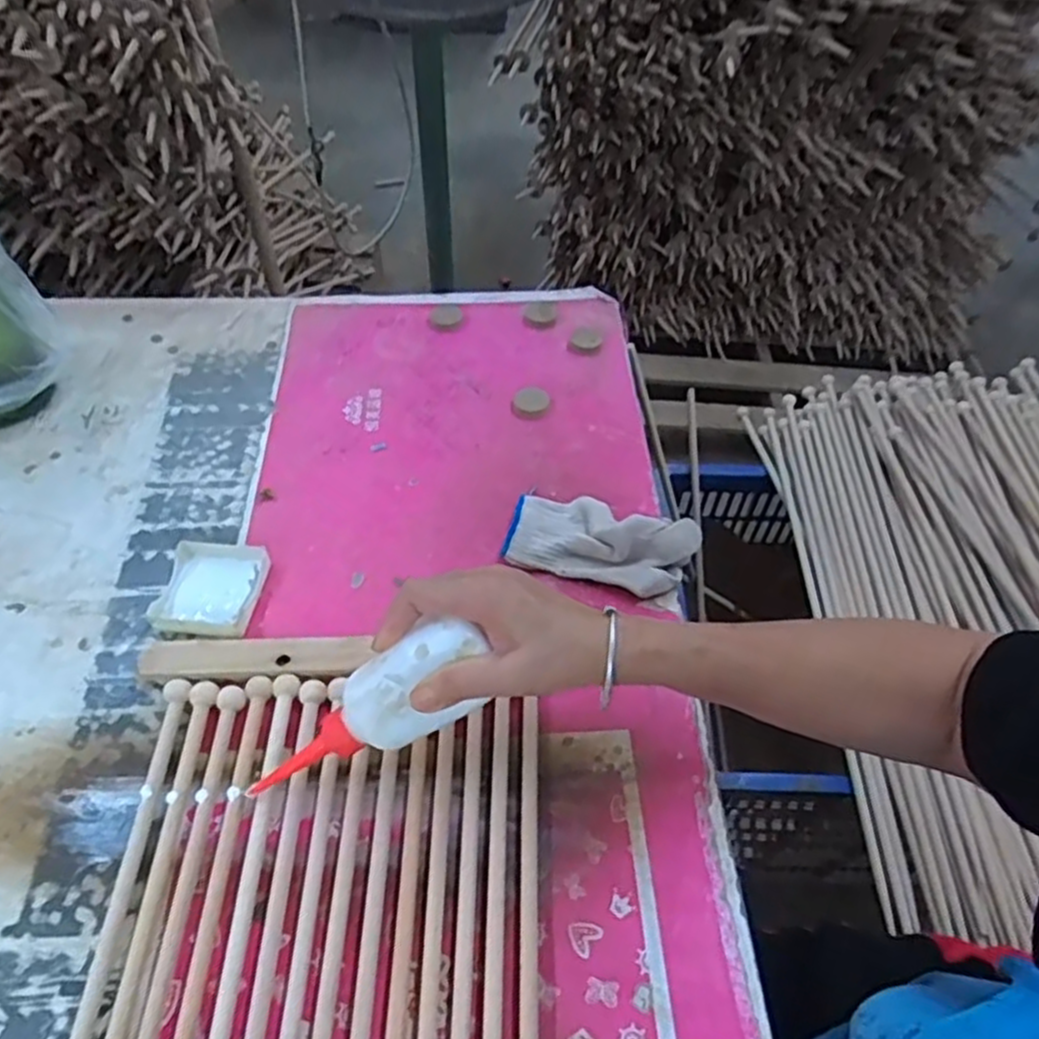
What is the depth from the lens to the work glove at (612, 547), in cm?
59.6
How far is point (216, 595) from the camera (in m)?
0.56
